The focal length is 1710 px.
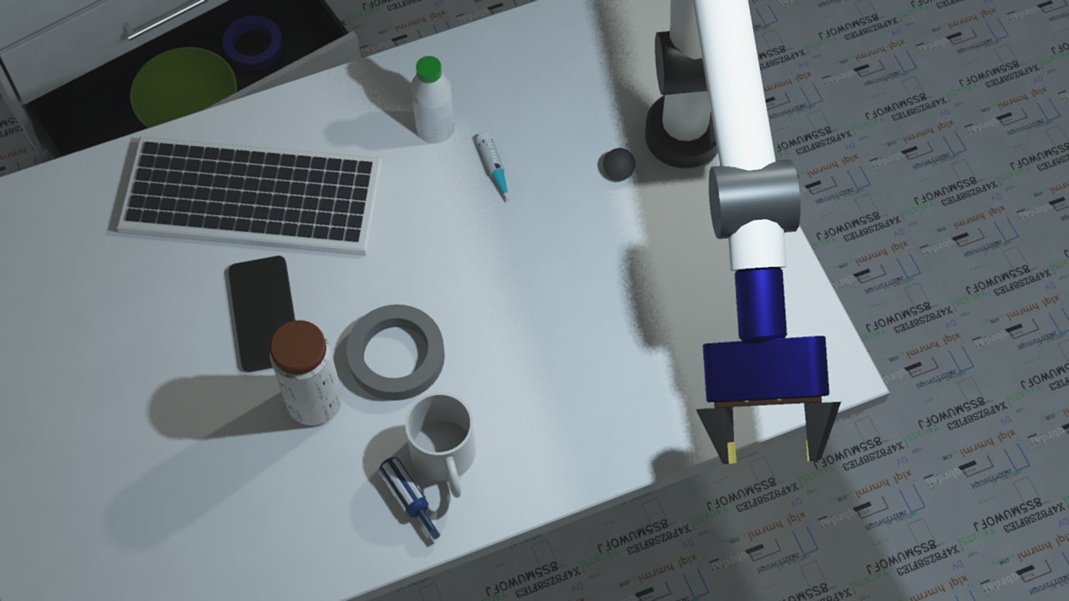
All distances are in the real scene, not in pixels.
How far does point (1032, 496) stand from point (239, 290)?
148.8cm

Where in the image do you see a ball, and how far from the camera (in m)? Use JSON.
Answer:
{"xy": [619, 164], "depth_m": 2.054}

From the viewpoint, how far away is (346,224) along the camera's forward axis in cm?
204.7

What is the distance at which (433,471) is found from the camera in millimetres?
1889

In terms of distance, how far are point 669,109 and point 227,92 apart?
1.373 m

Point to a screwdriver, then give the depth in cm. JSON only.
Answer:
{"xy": [407, 492], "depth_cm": 187.9}

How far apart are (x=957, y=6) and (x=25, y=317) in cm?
201.1

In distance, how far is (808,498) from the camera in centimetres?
285.9

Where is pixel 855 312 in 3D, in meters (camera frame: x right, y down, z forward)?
(0.565, 0.021, 3.015)

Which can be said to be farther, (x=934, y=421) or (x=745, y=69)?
(x=934, y=421)

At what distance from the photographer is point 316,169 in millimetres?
2082

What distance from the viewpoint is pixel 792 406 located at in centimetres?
195.0

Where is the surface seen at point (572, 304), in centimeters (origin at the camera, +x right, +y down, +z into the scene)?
(4.5, 0.4, 201.2)

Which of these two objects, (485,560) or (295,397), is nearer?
(295,397)

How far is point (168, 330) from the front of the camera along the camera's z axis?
6.565 ft

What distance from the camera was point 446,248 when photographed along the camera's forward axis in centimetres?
204.7

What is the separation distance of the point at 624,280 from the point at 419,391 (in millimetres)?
278

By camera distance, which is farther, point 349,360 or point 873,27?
point 873,27

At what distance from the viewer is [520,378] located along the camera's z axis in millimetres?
1969
